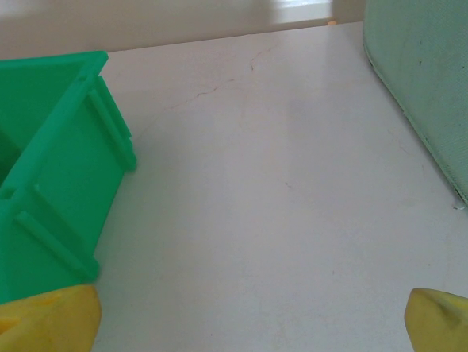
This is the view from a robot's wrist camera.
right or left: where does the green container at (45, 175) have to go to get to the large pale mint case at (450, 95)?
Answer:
right
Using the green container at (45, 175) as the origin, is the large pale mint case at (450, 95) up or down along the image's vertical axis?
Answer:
up
